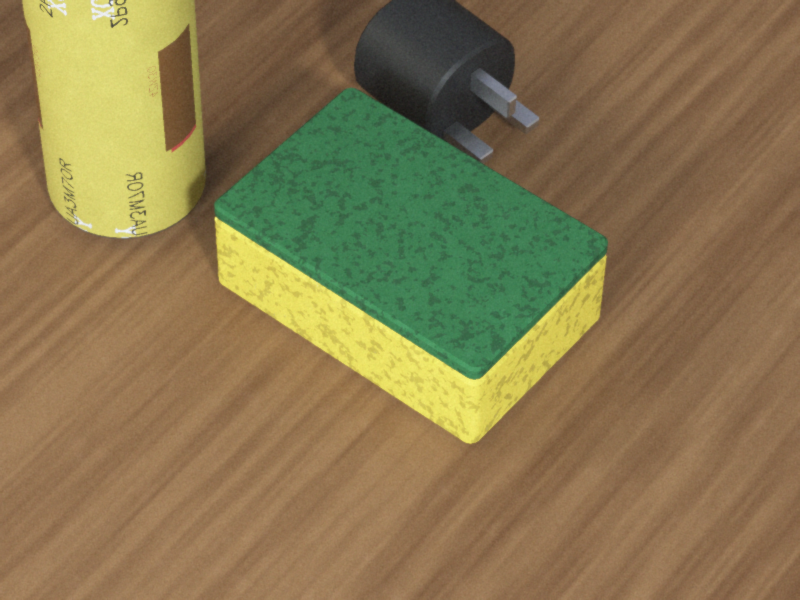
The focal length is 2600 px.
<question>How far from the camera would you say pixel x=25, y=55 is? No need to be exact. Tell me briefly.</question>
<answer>Its depth is about 917 mm.</answer>
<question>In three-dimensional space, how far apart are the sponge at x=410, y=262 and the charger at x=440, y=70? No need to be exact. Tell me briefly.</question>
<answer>About 87 mm apart.</answer>
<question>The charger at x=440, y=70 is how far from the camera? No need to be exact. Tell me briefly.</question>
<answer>863 mm, roughly.</answer>
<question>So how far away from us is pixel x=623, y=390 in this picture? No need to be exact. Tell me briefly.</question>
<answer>The depth is 825 mm.</answer>
